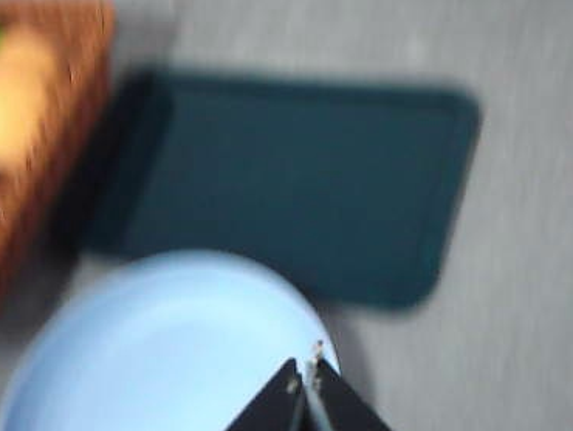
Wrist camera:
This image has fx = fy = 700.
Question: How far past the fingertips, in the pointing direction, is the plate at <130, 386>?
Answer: That'd be 24 cm.

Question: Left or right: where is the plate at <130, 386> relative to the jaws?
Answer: Easy: left.

